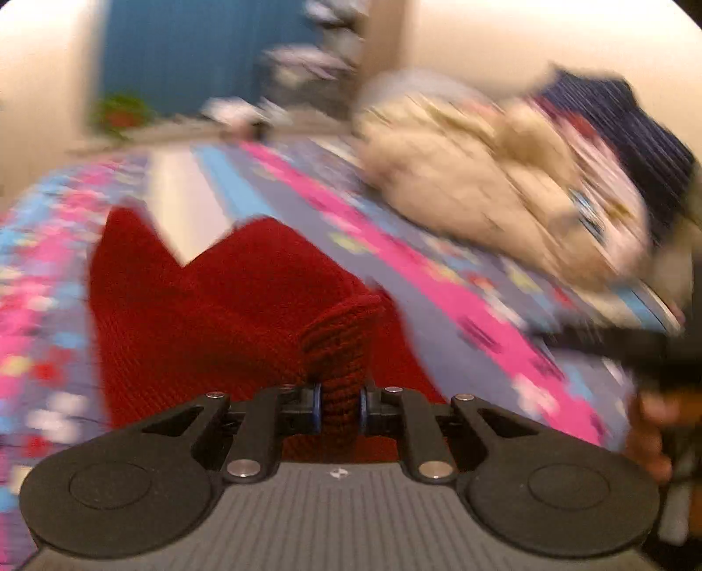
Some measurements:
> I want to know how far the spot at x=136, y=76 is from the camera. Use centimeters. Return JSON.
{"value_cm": 168.5}
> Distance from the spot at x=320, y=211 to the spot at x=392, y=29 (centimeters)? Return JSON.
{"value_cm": 202.7}
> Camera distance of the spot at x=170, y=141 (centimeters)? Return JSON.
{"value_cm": 166.3}
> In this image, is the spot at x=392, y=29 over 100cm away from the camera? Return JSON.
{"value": true}
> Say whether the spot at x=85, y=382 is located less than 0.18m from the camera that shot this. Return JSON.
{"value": false}
